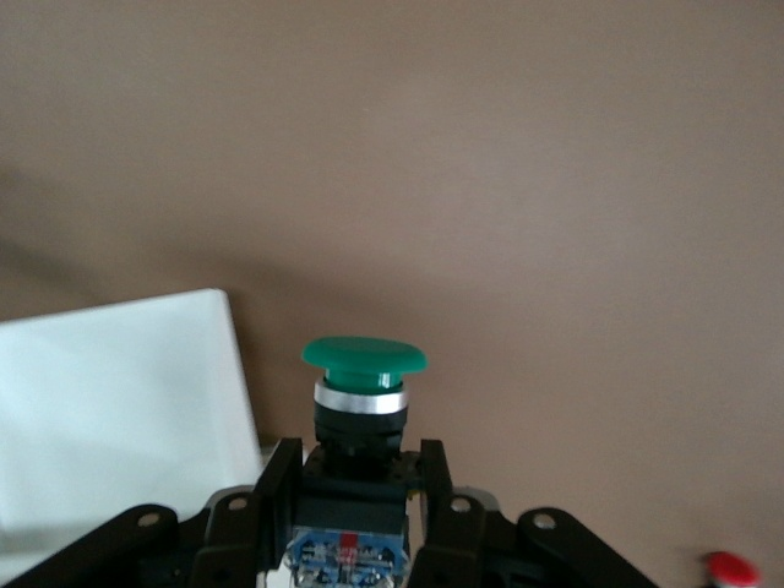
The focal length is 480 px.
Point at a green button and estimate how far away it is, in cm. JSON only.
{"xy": [360, 364], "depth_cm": 13.8}
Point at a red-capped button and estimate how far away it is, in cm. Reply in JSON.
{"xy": [730, 570], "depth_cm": 44.6}
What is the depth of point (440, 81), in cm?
42.3
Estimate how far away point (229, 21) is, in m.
0.426
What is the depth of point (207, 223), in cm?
45.4
